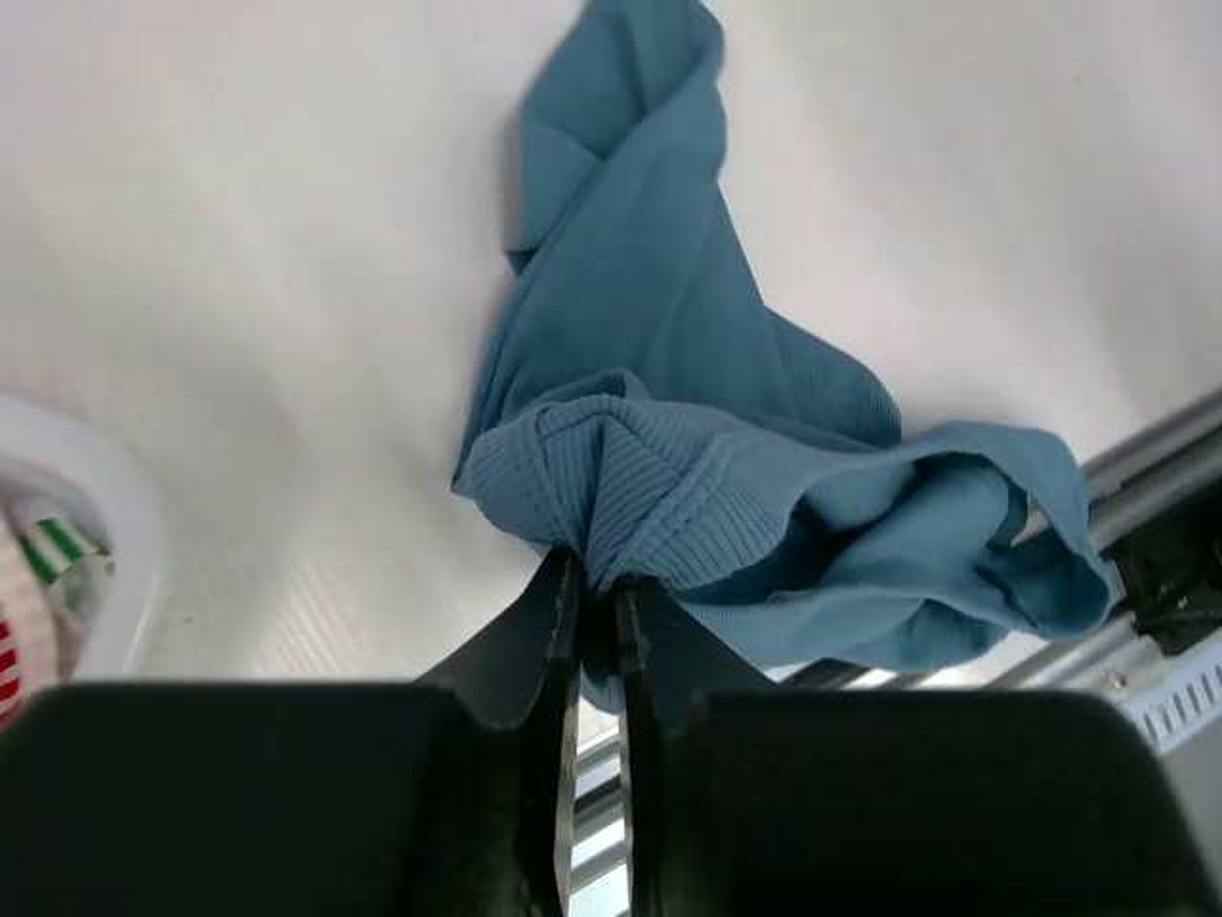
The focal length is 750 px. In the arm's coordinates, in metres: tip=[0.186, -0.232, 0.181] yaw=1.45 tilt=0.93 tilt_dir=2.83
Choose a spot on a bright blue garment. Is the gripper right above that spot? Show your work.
Bright blue garment: pixel (745, 516)
Where the gripper would land: (604, 562)
Gap right in the image ≈ 0.028 m
Gap up in the image ≈ 0.009 m
Image right, in the arm's axes = (cos(yaw), sin(yaw)) = (cos(1.45), sin(1.45)) = (0.121, 0.993)
Image up, in the arm's axes = (-sin(yaw), cos(yaw)) = (-0.993, 0.121)
Move = gap right * image right + gap up * image up = 0.028 * (0.121, 0.993) + 0.009 * (-0.993, 0.121) = (-0.006, 0.029) m
Goal = tip + move = (0.186, -0.232) + (-0.006, 0.029) = (0.180, -0.203) m
Distance to move = sqrt((-0.006)^2 + 0.029^2) = 0.030 m
Lined up (within 0.02 m)? 0.030 >= 0.02, so no
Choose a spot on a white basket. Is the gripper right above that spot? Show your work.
White basket: pixel (52, 457)
Where the gripper would land: (604, 562)
Gap right in the image ≈ -0.126 m
Gap up in the image ≈ 0.021 m
Image right, in the arm's axes = (cos(yaw), sin(yaw)) = (cos(1.45), sin(1.45)) = (0.121, 0.993)
Image up, in the arm's axes = (-sin(yaw), cos(yaw)) = (-0.993, 0.121)
Move = gap right * image right + gap up * image up = -0.126 * (0.121, 0.993) + 0.021 * (-0.993, 0.121) = (-0.036, -0.123) m
Goal = tip + move = (0.186, -0.232) + (-0.036, -0.123) = (0.150, -0.355) m
Distance to move = sqrt((-0.036)^2 + (-0.123)^2) = 0.128 m
Lined up (within 0.02 m)? 0.128 >= 0.02, so no
